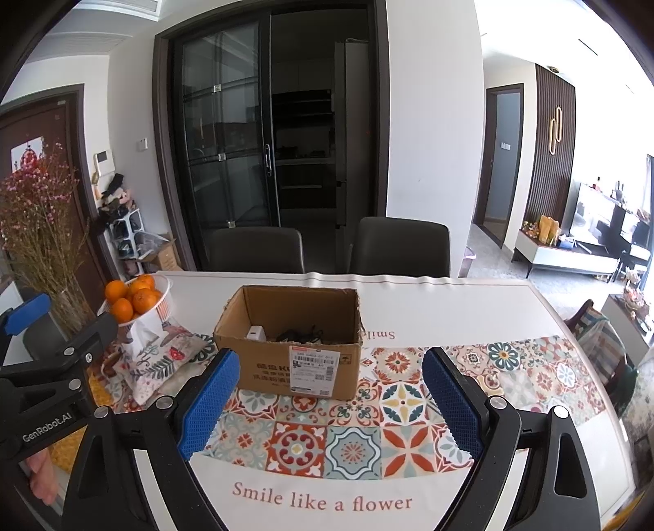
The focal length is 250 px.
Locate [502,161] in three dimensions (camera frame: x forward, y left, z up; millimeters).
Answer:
(2864, -2619, 1831)

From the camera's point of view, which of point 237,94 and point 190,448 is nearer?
point 190,448

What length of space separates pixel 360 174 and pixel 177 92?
1497 mm

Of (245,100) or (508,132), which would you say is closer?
(245,100)

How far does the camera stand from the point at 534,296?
0.668 m

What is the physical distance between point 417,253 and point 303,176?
2.821m

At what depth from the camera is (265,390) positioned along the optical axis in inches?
17.17

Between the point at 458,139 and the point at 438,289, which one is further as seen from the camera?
the point at 458,139

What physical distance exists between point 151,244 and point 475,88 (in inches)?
98.48

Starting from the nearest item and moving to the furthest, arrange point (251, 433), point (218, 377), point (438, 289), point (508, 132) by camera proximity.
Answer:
point (218, 377), point (251, 433), point (438, 289), point (508, 132)

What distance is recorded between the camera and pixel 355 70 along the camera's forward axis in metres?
1.207

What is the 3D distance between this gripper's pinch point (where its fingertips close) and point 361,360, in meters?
0.416

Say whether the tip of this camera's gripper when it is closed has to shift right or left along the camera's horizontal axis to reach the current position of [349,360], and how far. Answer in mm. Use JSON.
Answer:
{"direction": "right", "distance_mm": 27}

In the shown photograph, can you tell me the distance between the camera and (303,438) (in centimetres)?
37.1

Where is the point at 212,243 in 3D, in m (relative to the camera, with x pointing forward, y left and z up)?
(0.871, 0.444, 0.143)

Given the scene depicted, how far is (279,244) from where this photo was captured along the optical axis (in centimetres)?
84.1

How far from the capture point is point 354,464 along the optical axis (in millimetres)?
328

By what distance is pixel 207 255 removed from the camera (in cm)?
189.8

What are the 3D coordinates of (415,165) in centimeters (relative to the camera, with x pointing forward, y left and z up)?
(133.6, -50.9, 69.4)

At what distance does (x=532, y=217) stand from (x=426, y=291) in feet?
8.261

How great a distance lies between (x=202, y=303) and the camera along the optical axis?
0.688 meters

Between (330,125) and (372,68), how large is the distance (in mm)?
2075

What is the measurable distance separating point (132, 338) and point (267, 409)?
0.312 meters

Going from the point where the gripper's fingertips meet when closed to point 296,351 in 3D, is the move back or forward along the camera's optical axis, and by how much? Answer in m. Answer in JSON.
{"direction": "forward", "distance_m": 0.235}

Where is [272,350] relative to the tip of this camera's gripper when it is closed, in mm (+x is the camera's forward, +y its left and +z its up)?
(237, 89, -68)

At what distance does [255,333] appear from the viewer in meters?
0.514

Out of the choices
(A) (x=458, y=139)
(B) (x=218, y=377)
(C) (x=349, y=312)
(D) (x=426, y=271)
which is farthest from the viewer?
(A) (x=458, y=139)
